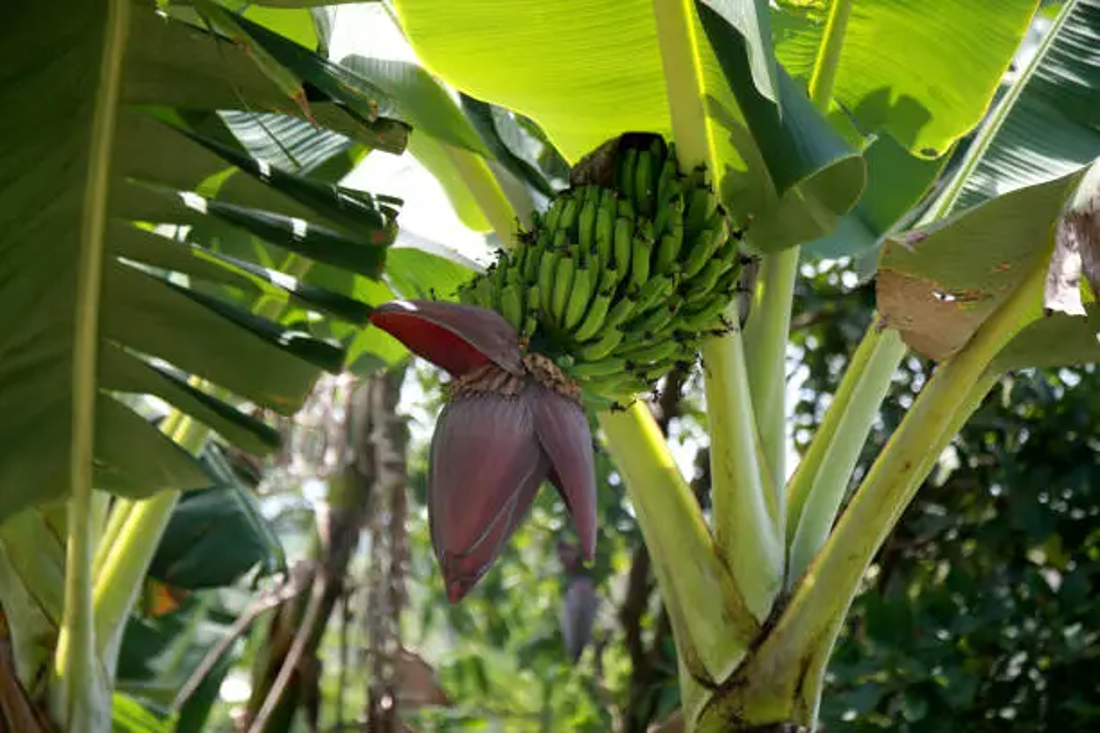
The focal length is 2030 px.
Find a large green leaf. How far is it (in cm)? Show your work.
Location: (967, 266)
Endpoints: (890, 326), (1082, 175)
Size in pixels = sqrt((1082 - 890)^2 + (326 - 175)^2) = 244 px
Physical size: about 31.6 cm
Distance = focal length * physical size / size in pixels = 2030 * 31.6 / 244 = 262.9 cm
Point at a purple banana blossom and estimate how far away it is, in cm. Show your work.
Location: (493, 433)
Endpoints: (464, 308), (514, 530)
Size in pixels = sqrt((514 - 464)^2 + (530 - 308)^2) = 228 px
Physical size: about 25.9 cm
Distance = focal length * physical size / size in pixels = 2030 * 25.9 / 228 = 230.6 cm
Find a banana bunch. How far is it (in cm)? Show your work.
Location: (620, 270)
Endpoints: (541, 349), (707, 173)
Size in pixels = sqrt((707 - 541)^2 + (349 - 173)^2) = 242 px
Physical size: about 29.7 cm
Distance = focal length * physical size / size in pixels = 2030 * 29.7 / 242 = 249.1 cm
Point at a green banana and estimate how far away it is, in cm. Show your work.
Location: (604, 232)
Endpoints: (603, 266), (606, 196)
Size in pixels = sqrt((606 - 603)^2 + (266 - 196)^2) = 70 px
Physical size: about 8.5 cm
Distance = focal length * physical size / size in pixels = 2030 * 8.5 / 70 = 246.5 cm
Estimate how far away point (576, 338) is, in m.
2.440
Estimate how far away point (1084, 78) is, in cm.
320.6
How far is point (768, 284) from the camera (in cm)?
293.5
